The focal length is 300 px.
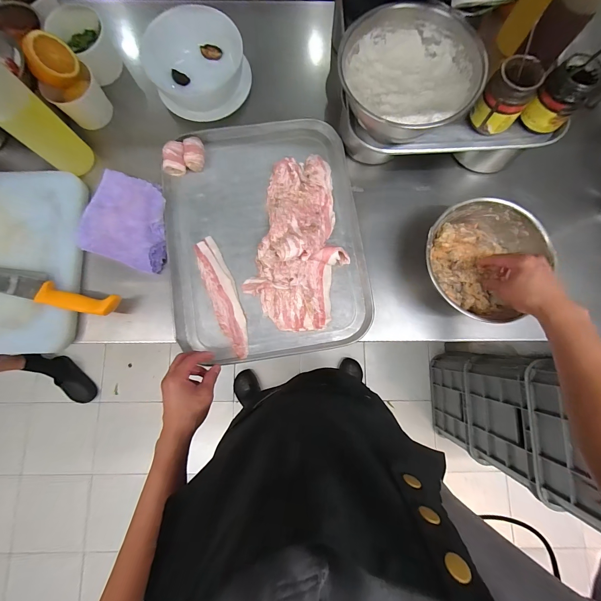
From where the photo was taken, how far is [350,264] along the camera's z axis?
0.565 m

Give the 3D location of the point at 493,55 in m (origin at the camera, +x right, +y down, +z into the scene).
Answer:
(0.342, -0.434, 0.525)

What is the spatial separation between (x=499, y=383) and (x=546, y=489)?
271 millimetres

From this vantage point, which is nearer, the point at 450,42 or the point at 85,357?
the point at 450,42

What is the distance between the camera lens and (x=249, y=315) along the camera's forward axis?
0.548 metres

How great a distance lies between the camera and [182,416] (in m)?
0.404

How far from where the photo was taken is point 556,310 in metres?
0.372

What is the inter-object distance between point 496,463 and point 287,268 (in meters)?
0.925

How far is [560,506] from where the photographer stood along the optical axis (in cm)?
69.8

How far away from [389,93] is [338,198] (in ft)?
0.596

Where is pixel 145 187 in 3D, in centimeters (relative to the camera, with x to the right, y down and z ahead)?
(-28.7, -20.9, 55.0)

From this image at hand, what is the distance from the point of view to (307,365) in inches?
52.97

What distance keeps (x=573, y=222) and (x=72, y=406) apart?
70.69 inches

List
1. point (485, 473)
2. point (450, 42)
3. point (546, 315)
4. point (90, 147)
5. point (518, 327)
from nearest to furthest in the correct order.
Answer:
point (546, 315)
point (450, 42)
point (518, 327)
point (90, 147)
point (485, 473)

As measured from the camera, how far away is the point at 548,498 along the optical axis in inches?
28.25

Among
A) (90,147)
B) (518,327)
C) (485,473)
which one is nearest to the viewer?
(518,327)

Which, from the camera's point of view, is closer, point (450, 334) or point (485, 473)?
point (450, 334)

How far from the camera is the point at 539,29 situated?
42.0 centimetres

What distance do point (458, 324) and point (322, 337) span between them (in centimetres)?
28.8

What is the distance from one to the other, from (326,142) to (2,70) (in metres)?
0.505

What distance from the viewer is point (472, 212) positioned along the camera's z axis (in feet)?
1.697

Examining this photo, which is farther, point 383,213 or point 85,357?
point 85,357

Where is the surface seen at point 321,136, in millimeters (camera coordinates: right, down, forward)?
(42, -325, 588)
